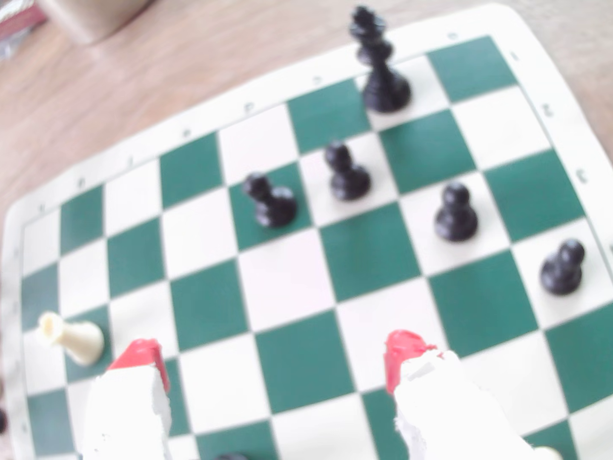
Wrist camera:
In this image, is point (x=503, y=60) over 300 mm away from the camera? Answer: no
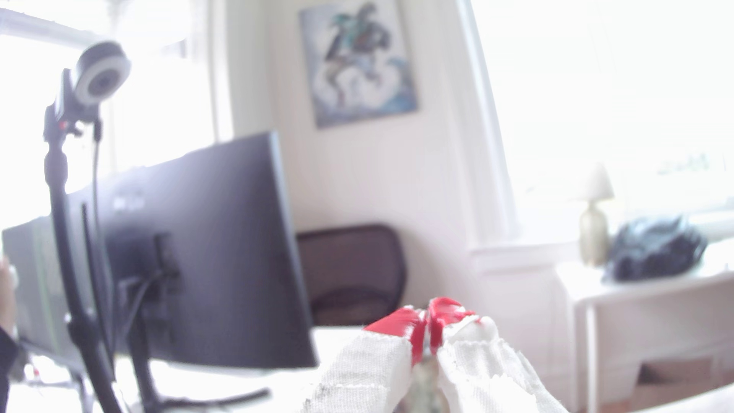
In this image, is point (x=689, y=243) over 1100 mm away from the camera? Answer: no
